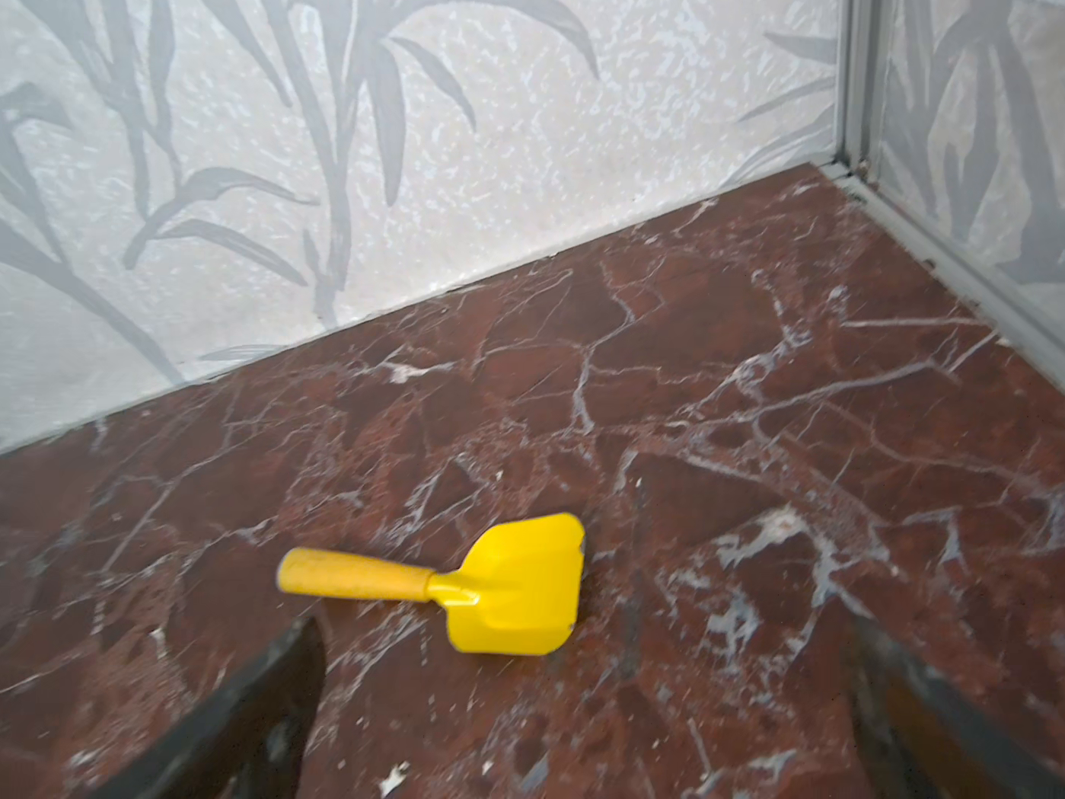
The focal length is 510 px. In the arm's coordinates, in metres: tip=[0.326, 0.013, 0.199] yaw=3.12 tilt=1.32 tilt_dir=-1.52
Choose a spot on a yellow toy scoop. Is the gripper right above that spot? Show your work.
Yellow toy scoop: pixel (511, 594)
Spot straight below the gripper: below the picture
Error right in the picture ≈ -0.088 m
Error up in the picture ≈ 0.096 m
Picture right, in the arm's axes = (cos(yaw), sin(yaw)) = (cos(3.12), sin(3.12)) = (-1.000, 0.022)
Picture up, in the arm's axes = (-sin(yaw), cos(yaw)) = (-0.022, -1.000)
Move = error right · picture right + error up · picture up = -0.088 · (-1.000, 0.022) + 0.096 · (-0.022, -1.000) = (0.086, -0.098) m
Goal = tip + move = (0.326, 0.013) + (0.086, -0.098) = (0.412, -0.085) m
Distance to move = √(0.086² + (-0.098)²) = 0.130 m
Lined up (within 0.02 m)? 0.130 ≥ 0.02, so no
